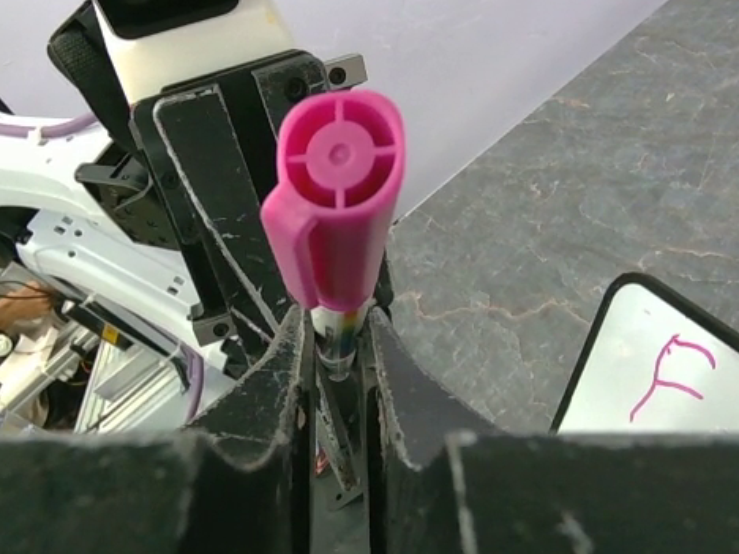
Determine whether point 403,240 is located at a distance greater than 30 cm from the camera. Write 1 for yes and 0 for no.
1
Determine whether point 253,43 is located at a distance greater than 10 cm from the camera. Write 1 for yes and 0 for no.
1
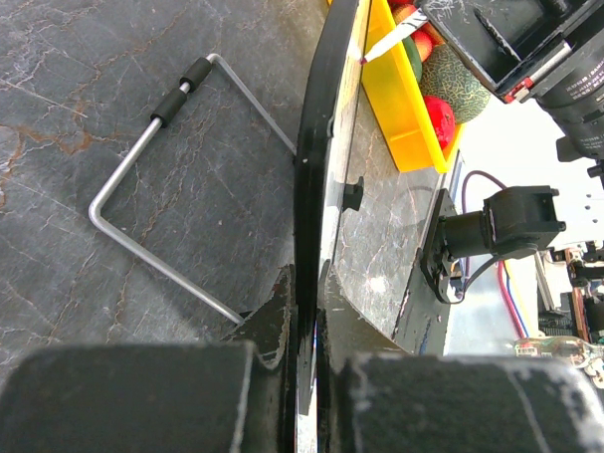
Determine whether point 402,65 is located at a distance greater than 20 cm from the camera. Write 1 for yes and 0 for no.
1
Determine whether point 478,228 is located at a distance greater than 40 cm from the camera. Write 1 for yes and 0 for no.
1
